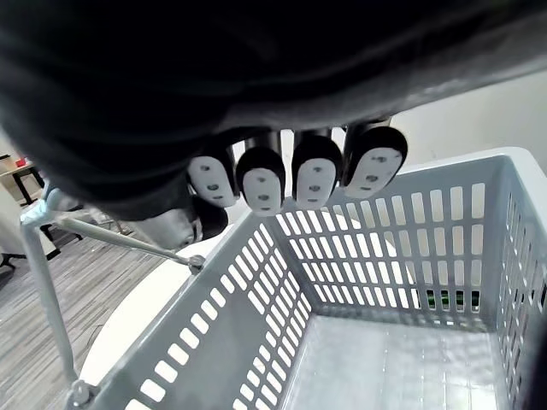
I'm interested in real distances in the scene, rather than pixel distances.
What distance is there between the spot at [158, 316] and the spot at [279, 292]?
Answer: 15.2 centimetres
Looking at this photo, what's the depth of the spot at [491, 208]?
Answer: 20.3 centimetres
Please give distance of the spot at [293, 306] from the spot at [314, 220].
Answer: 11.2 centimetres
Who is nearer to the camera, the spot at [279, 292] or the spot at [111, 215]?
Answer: the spot at [111, 215]
